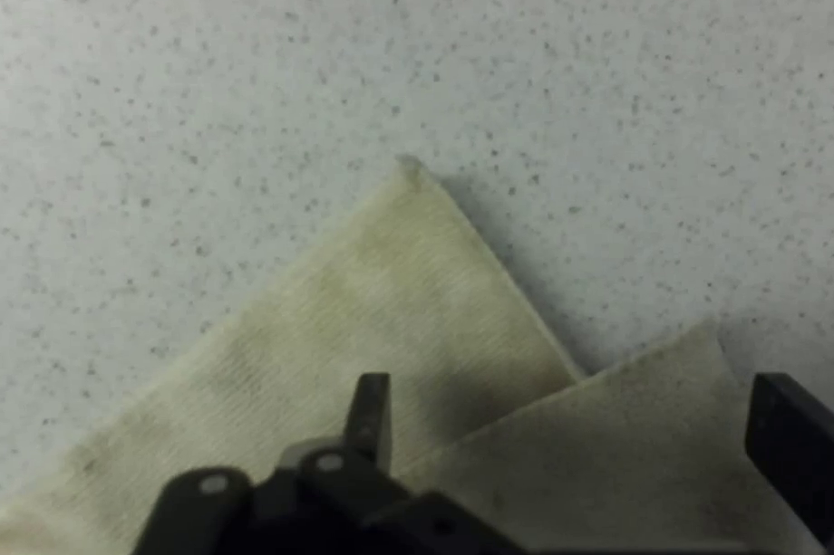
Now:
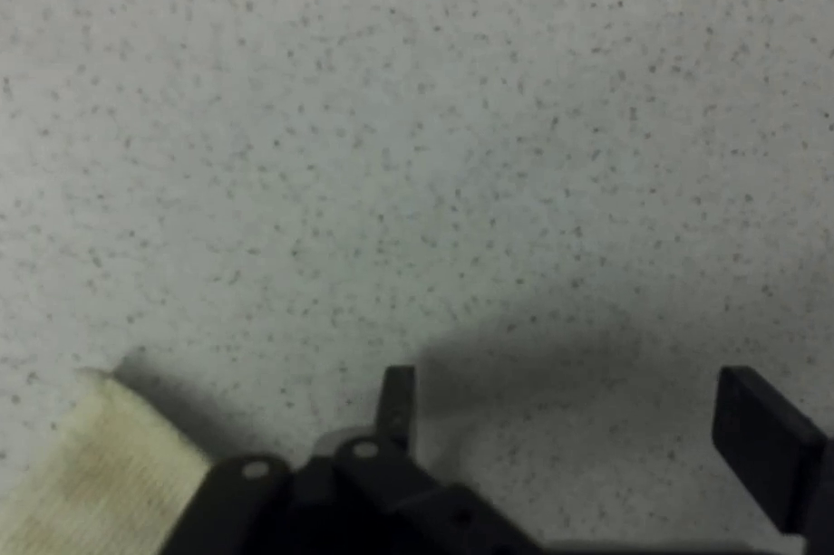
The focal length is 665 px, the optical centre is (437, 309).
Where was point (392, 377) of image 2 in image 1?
on the gripper
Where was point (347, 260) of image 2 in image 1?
[819, 201]
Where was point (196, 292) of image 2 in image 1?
[691, 171]
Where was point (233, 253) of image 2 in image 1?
[737, 152]
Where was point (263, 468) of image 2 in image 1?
on the gripper
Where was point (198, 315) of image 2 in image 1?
[682, 191]
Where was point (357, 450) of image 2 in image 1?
on the gripper
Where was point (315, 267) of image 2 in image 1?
[791, 194]
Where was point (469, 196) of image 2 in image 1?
out of view
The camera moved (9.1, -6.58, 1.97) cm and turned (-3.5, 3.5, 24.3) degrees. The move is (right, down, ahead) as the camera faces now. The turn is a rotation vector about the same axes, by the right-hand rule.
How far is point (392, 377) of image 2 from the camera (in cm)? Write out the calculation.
In image 1: it moves with the camera, so can't triangulate
Depth by eye ≈ 15.1 cm
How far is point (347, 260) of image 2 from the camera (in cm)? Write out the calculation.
In image 1: (819, 201)
Lens distortion: small
With the camera's turn undone = (819, 201) rotated by (3.5, -3.5, -24.3) degrees = (690, 25)
Shift in x = 690 − 347 = 343 px
Pixels from centre = 690 − 437 = 253 px
Depth = (focal length × move right − pixels from centre × move ahead) ÷ shift = (665 × 9.1 − 253 × 1.97) ÷ 343 = (6051.5 − 498.41) ÷ 343 = 5553.09 ÷ 343 = 16.2 cm
